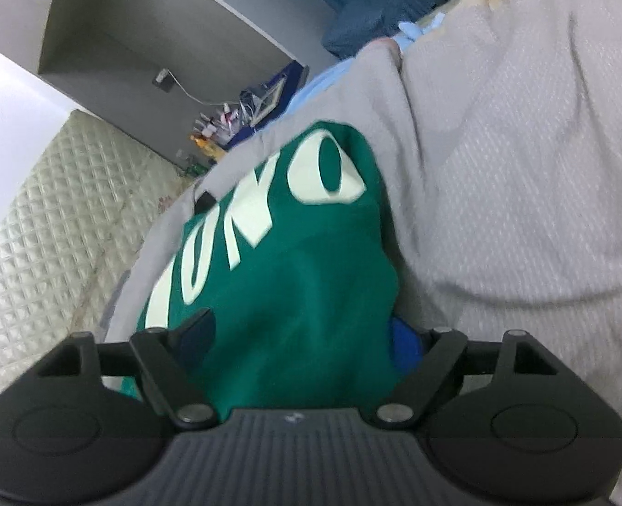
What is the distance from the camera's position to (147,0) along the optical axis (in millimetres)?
1048

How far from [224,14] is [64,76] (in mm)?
750

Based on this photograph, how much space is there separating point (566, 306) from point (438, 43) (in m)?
0.317

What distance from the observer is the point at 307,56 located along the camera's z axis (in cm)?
135.0

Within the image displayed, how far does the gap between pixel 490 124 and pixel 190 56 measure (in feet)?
5.060

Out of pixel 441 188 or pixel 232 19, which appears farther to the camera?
pixel 232 19

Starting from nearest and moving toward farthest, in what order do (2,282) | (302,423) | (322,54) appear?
(302,423)
(2,282)
(322,54)

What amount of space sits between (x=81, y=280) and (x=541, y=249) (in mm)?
1149

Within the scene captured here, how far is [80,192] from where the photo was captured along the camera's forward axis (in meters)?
0.971

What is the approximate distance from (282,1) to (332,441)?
1.843 m

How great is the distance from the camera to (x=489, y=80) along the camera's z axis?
8.78 inches

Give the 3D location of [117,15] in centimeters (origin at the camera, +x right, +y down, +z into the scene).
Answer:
(-87.8, -108.2, 109.1)

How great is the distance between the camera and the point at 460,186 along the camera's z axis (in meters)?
0.216

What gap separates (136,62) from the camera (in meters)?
1.289

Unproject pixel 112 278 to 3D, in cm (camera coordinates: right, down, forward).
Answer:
(-65.4, 9.1, 99.0)

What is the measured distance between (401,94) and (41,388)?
1.232ft

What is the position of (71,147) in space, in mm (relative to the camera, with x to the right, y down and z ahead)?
(-866, -375, 974)

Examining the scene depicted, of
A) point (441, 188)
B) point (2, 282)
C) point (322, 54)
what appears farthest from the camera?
point (322, 54)

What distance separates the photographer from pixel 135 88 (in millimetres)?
1269

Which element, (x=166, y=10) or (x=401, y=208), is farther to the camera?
(x=166, y=10)

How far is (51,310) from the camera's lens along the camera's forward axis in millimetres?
820

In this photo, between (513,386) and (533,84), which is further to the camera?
(533,84)

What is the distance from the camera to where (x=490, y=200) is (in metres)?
0.196
